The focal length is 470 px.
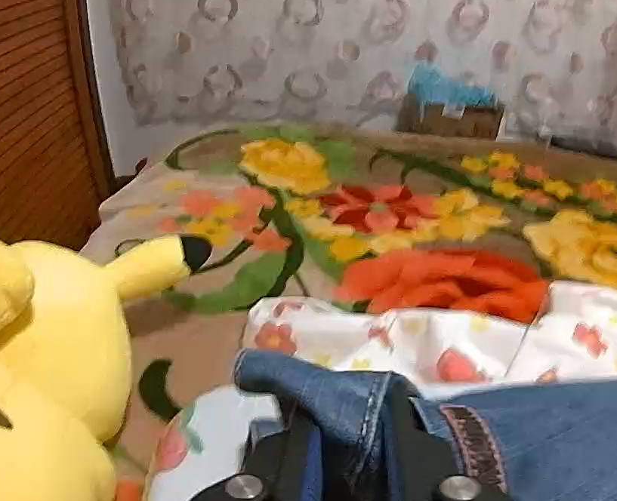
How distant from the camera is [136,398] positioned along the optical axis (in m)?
0.471

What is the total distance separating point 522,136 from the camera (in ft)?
5.650

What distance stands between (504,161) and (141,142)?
1491 millimetres

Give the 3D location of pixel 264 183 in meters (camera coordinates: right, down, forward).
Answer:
(-0.089, -0.135, 0.938)

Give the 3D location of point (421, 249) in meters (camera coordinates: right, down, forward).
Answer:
(0.193, -0.003, 0.785)

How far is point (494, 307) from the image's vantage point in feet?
2.173

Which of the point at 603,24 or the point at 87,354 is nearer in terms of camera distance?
the point at 87,354

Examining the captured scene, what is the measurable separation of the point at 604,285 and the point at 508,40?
125.4cm

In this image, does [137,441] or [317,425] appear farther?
[137,441]

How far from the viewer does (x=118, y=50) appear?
5.490 ft

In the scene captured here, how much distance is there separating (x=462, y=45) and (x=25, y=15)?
1.510 metres

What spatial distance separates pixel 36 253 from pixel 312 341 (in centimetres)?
34.1

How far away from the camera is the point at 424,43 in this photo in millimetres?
1619

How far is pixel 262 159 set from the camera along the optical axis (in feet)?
3.342

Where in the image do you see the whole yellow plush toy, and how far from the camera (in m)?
(5, 406), 0.307 m

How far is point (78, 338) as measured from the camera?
0.393 meters

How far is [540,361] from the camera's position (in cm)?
47.8

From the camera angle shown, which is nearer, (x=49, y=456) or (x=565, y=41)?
(x=49, y=456)
